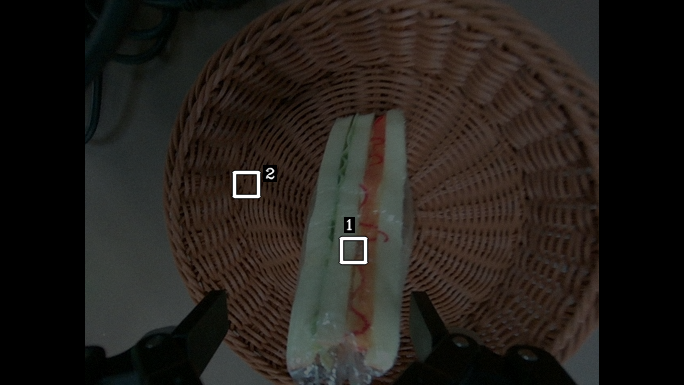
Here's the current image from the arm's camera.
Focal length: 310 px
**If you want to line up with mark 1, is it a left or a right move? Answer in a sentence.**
To bring the tool in line with mark 1, nudge it right.

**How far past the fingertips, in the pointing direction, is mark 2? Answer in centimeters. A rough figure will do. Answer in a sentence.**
The approach depth from the fingertips to mark 2 is about 10 centimeters.

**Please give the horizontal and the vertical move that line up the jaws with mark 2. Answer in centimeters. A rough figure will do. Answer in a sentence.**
The planar move that aligns the end effector with mark 2 is 7 centimeters left and 5 centimeters up.

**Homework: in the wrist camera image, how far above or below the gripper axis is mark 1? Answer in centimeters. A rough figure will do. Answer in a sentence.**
In the end effector frame, the vertical misalignment between the approach axis and mark 1 is 3 centimeters up.

